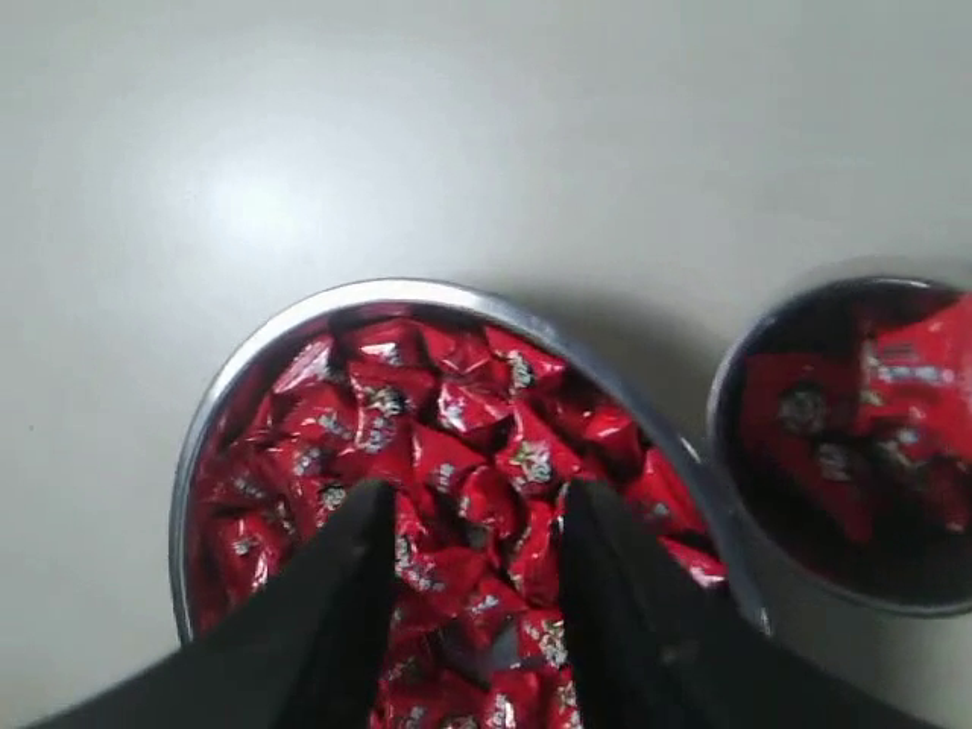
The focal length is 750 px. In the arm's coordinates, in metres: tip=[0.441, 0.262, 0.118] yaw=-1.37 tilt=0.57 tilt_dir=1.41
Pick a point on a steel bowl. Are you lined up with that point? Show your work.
Steel bowl: at (245, 378)
Going straight down, the gripper lands at: (695, 378)
Gap right in the image ≈ -0.160 m
Gap up in the image ≈ -0.016 m
Image right, in the arm's axes = (cos(yaw), sin(yaw)) = (cos(-1.37), sin(-1.37)) = (0.199, -0.980)
Image up, in the arm's axes = (-sin(yaw), cos(yaw)) = (0.980, 0.199)
Move = gap right × image right + gap up × image up = -0.160 × (0.199, -0.980) + (-0.016) × (0.980, 0.199) = (-0.048, 0.154) m
New position = tip + move = (0.441, 0.262) + (-0.048, 0.154) = (0.393, 0.416) m
Distance to move = √((-0.048)² + 0.154²) = 0.161 m
Lined up (within 0.02 m)? 0.161 ≥ 0.02, so no
